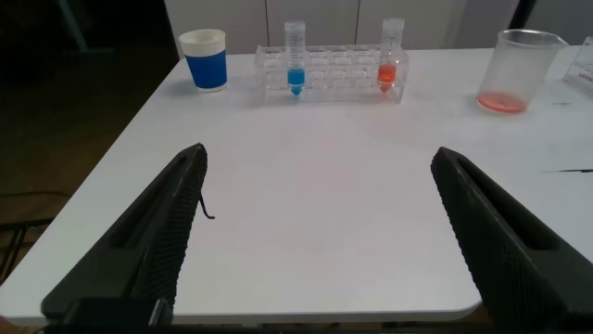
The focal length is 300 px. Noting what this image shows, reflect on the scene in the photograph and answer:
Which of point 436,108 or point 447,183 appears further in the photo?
point 436,108

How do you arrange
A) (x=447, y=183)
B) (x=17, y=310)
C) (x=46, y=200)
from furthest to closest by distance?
(x=46, y=200), (x=17, y=310), (x=447, y=183)

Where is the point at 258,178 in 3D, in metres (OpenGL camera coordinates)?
(-0.039, -0.015, -0.364)

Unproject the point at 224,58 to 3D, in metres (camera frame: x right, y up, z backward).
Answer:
(-0.116, 0.187, -0.523)

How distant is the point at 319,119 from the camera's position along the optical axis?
0.461 meters

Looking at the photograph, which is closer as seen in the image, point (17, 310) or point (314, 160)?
point (17, 310)

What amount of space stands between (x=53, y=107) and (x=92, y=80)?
1.391ft

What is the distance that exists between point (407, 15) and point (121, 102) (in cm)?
191.8

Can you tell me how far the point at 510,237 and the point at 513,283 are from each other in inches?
0.43

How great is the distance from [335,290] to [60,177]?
5.803 feet

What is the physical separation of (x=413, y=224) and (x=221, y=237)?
0.640ft

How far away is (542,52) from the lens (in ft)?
1.311

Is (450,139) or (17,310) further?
(450,139)

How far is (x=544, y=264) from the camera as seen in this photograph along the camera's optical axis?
6.8 centimetres

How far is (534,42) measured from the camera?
43.0 cm

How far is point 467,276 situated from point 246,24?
4.225 feet

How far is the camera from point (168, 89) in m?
0.560

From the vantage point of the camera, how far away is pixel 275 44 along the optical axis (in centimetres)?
136.4

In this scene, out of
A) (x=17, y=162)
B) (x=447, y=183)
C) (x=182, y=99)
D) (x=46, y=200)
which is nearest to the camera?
(x=447, y=183)

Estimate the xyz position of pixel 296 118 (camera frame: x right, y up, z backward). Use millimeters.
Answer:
(8, 74, -466)

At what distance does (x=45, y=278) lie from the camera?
0.894 feet

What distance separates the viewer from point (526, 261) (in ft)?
0.227

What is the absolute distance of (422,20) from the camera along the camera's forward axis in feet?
3.670
